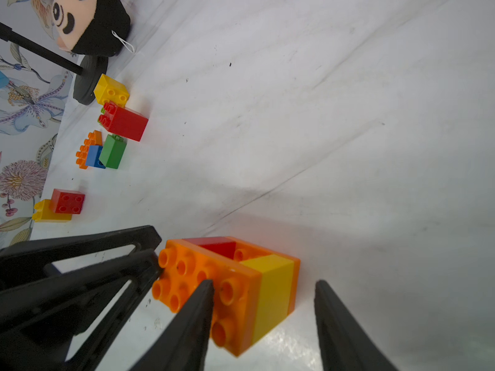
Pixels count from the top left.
left or right of the gripper, the plush doll at (x=85, y=19)?
left
how far away is the yellow lego brick at (x=274, y=267) from the camera in this shot
Measure in cm. Leave out the unit.
10.8
alignment move for the yellow lego brick at (x=274, y=267) (cm)?
0.5 to the right and 0.1 up
Point the gripper at the plush doll at (x=85, y=19): going by the camera picture, up or down?
up
